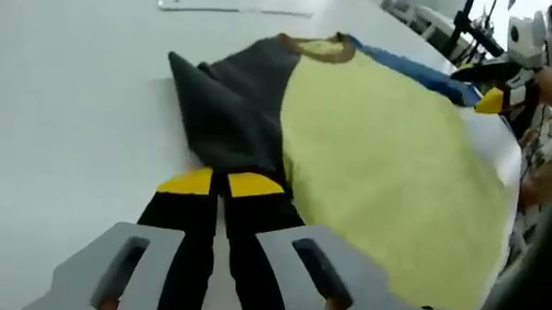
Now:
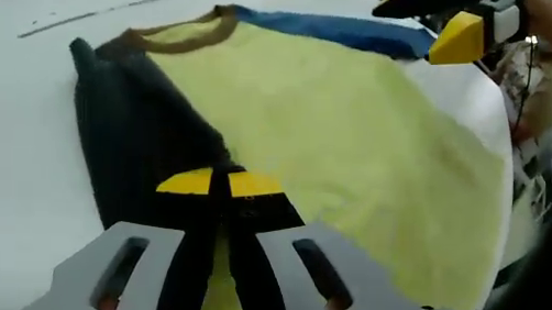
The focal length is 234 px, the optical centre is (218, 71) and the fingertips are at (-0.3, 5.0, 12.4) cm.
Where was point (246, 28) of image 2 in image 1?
[361, 55]
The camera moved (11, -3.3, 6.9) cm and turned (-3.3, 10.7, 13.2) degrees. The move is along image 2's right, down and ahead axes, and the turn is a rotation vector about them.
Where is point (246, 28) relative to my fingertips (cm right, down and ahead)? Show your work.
Match in image 1: (361, 55)
Lens distortion: too large to triangulate
Estimated depth ~ 26.6 cm
Right of the camera ~ 3.3 cm
Down from the camera ~ -5.0 cm
From the fingertips = (right, down, depth) - fingertips = (3.3, -5.0, 26.6) - (-0.3, 5.0, 12.4) = (3.6, -10.0, 14.2) cm
Is that point where the fingertips would close? no
